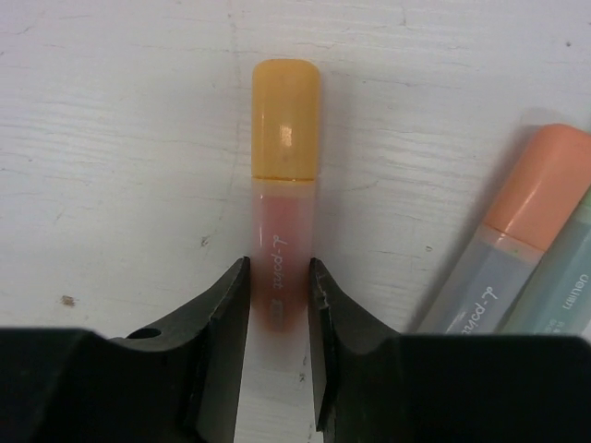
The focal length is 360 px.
### For this image, determine the depth of the spot at pixel <399, 206>.
~14.2 centimetres

### Need depth of the spot at pixel <105, 21> from the camera.
~13.8 centimetres

### Range to the spot at pixel <96, 224>?
~15.6 centimetres

### So how far away from us is the spot at pixel <489, 35> in this picture?
~12.6 centimetres

